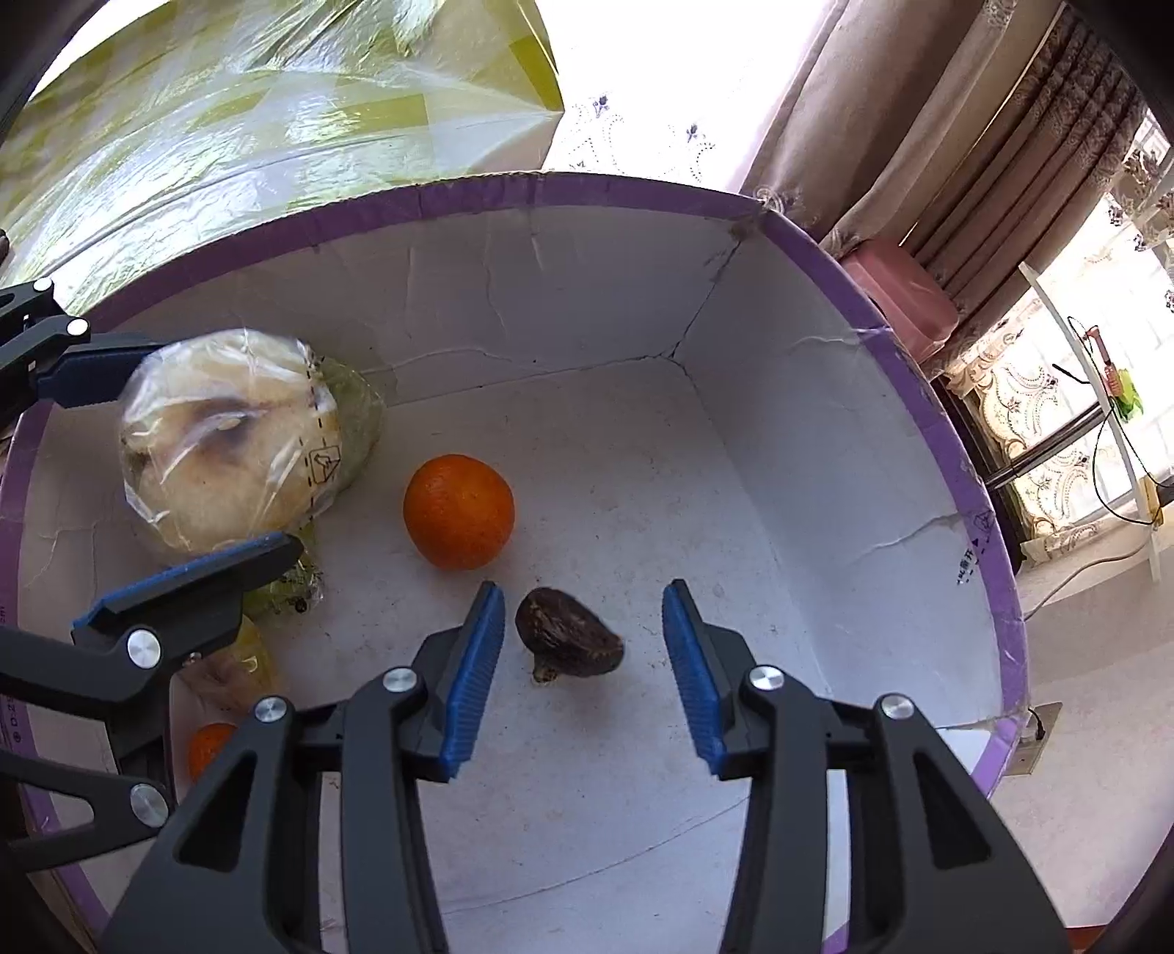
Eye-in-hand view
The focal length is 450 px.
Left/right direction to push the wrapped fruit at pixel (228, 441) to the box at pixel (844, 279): right.
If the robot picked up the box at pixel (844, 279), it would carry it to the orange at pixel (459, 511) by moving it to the left in the frame.
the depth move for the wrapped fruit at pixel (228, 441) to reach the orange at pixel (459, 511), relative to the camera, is farther
